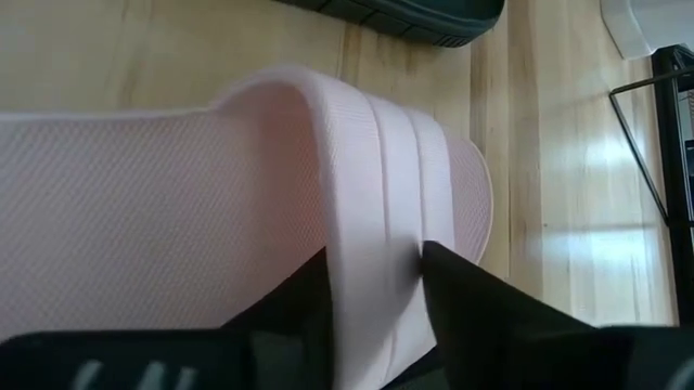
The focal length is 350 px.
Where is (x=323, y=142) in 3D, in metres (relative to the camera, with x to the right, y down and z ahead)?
(-0.007, -0.013, 0.085)

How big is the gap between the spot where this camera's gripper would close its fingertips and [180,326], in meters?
0.069

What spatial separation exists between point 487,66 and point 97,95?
22.6cm

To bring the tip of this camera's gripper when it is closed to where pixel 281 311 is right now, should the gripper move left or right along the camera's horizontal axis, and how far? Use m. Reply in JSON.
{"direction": "left", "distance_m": 0.024}

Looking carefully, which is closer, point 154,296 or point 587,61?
point 154,296

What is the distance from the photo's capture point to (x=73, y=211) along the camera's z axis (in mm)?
98

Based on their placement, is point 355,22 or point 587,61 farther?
point 587,61

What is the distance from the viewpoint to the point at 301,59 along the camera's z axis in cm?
15.3

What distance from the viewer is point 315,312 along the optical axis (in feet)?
0.209

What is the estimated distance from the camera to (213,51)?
130 mm

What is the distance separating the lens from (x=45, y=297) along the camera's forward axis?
0.306 ft

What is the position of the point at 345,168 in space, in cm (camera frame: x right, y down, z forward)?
(-0.2, -0.7, 8.7)

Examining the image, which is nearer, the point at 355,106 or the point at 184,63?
the point at 355,106

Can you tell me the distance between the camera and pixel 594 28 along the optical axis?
38.1 centimetres

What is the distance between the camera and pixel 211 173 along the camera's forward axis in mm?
120

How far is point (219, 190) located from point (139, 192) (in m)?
0.024

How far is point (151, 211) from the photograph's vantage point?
108mm

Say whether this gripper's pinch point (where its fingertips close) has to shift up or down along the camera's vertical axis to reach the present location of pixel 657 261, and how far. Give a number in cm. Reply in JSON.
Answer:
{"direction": "down", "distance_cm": 5.8}

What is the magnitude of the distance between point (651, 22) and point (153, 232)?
52.0cm

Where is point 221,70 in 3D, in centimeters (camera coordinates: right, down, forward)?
(-4.9, -4.7, 13.1)

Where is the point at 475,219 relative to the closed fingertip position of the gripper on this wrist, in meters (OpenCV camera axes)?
(0.050, -0.007, 0.065)

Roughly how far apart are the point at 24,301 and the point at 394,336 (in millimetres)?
99

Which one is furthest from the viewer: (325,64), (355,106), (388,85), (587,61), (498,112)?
(587,61)

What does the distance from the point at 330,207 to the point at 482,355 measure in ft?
0.146

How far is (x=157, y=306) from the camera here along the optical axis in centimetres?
10.7

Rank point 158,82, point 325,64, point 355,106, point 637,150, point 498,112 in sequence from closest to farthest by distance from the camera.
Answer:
point 355,106 → point 158,82 → point 325,64 → point 498,112 → point 637,150

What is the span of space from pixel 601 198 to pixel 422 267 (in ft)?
1.048
